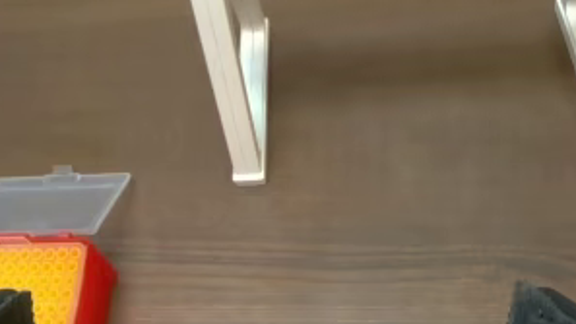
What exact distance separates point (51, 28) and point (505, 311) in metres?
0.487

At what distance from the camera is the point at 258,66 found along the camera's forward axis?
0.549 m

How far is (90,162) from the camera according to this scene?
0.540 metres

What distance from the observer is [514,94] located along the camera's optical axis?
1.715ft

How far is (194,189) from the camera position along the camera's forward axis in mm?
516

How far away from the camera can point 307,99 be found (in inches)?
21.49

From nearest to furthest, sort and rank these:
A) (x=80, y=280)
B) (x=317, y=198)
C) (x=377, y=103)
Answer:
(x=80, y=280) < (x=317, y=198) < (x=377, y=103)

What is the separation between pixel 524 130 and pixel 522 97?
31 mm

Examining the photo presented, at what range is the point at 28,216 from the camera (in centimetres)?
50.5

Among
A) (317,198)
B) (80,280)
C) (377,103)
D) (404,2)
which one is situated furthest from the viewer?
(404,2)

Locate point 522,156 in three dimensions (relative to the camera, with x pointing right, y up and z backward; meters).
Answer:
(0.180, 0.005, -0.495)

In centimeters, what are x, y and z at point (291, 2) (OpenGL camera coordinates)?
(0.4, 15.4, -60.2)

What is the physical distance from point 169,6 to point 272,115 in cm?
17.3

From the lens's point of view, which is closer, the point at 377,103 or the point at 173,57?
the point at 377,103

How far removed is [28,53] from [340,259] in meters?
0.370

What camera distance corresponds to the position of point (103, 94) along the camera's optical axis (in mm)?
574

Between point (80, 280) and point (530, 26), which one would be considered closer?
point (80, 280)

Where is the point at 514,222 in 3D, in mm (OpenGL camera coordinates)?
(164, -43, -471)

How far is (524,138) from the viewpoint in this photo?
0.502 meters

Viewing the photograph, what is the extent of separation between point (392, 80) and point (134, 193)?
0.775ft

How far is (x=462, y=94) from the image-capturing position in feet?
1.735

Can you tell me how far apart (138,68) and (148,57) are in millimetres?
16
